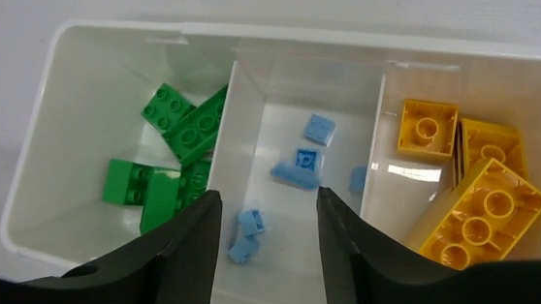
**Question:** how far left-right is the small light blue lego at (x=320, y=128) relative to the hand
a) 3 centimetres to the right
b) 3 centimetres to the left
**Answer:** a) 3 centimetres to the right

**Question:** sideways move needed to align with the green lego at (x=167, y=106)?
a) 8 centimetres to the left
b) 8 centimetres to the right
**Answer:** a) 8 centimetres to the left

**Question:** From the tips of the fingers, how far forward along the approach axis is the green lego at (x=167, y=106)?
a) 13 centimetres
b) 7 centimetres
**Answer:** a) 13 centimetres

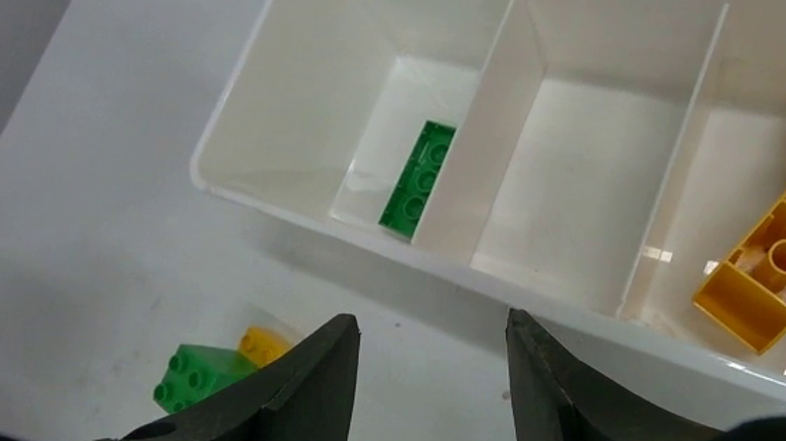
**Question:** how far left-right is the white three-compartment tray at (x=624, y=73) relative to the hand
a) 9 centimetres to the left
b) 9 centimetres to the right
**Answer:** b) 9 centimetres to the right

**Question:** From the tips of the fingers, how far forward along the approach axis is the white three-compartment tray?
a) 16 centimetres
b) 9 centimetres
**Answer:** a) 16 centimetres

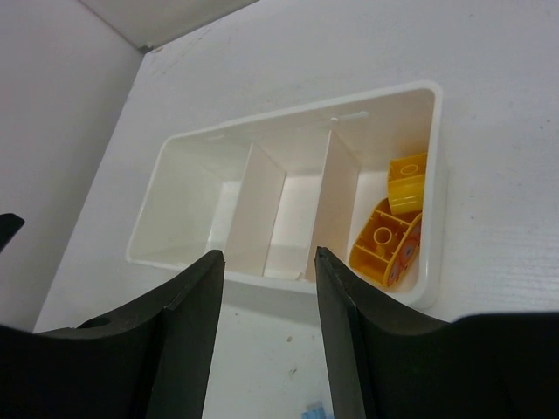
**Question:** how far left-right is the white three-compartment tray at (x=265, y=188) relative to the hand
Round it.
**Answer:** 1 centimetre to the left

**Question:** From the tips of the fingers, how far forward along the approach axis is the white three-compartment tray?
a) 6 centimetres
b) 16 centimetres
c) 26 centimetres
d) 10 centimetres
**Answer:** b) 16 centimetres

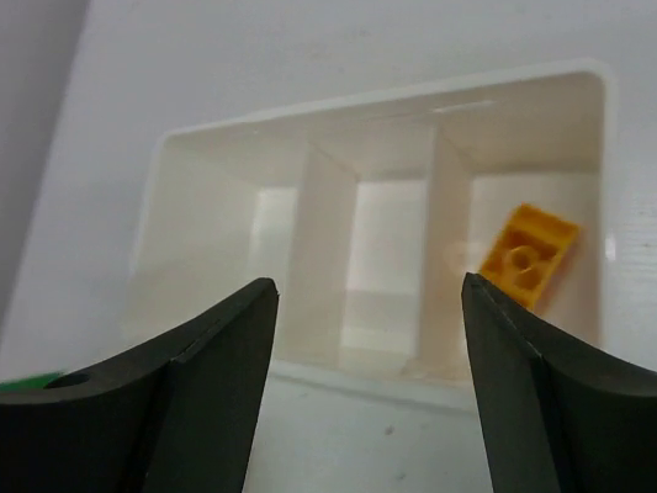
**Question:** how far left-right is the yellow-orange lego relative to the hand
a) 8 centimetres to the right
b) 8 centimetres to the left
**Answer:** a) 8 centimetres to the right

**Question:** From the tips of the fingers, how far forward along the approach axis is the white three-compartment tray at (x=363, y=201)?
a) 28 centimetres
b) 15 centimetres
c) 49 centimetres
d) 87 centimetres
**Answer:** b) 15 centimetres

